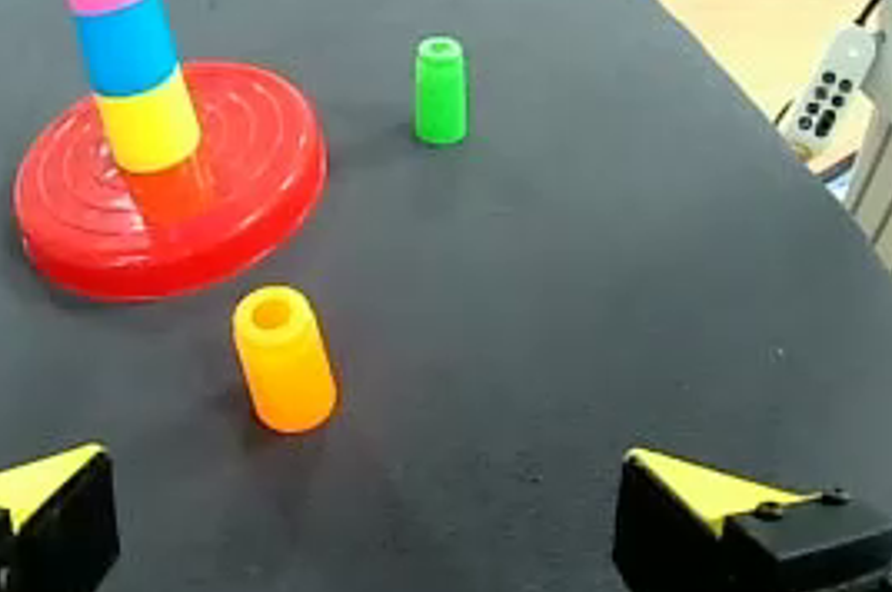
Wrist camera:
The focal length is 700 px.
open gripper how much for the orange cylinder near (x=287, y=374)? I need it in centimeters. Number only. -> 2.9
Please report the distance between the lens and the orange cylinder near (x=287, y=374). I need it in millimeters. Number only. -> 236
